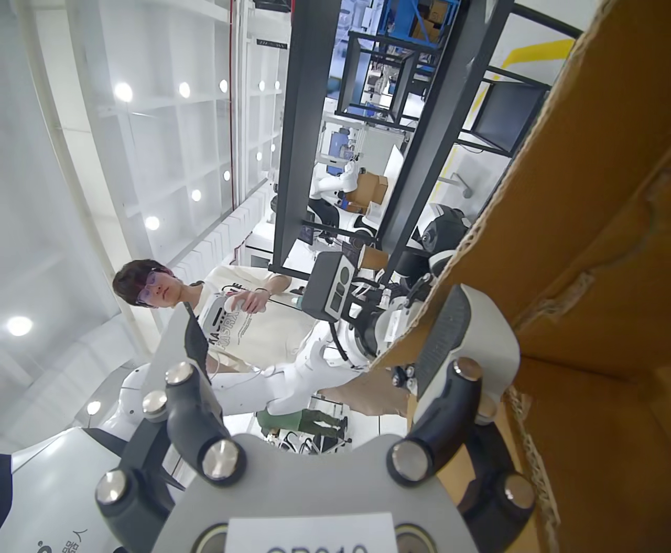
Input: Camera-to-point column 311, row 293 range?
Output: It's roughly 10.0 inches from the lens.
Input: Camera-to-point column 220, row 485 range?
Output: It's roughly 2.0 inches from the lens.
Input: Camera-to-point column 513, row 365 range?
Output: It's roughly 2.9 inches from the lens.
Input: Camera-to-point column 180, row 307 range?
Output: It's roughly 4.2 inches from the lens.
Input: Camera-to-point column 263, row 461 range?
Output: It's roughly 2.3 inches from the lens.
